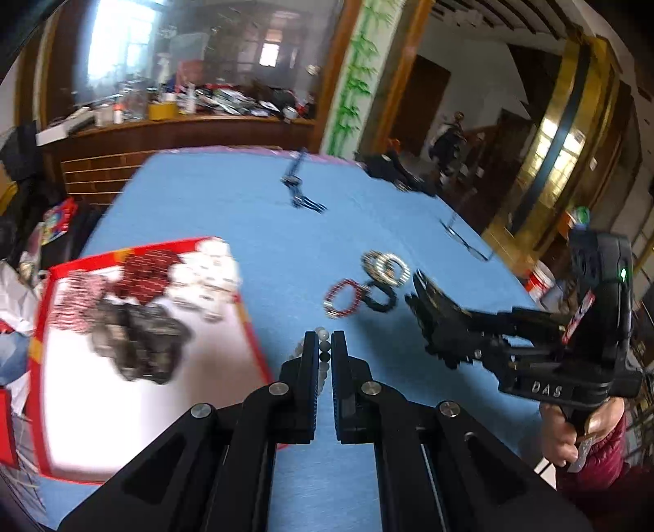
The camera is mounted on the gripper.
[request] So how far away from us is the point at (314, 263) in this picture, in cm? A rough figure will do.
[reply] 37 cm
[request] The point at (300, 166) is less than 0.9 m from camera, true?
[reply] yep
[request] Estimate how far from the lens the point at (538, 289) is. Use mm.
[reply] 1653 mm
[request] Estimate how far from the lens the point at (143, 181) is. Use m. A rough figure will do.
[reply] 0.43 m
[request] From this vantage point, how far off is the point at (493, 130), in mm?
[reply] 2264 mm
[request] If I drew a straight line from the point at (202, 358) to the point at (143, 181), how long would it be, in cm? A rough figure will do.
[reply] 46 cm
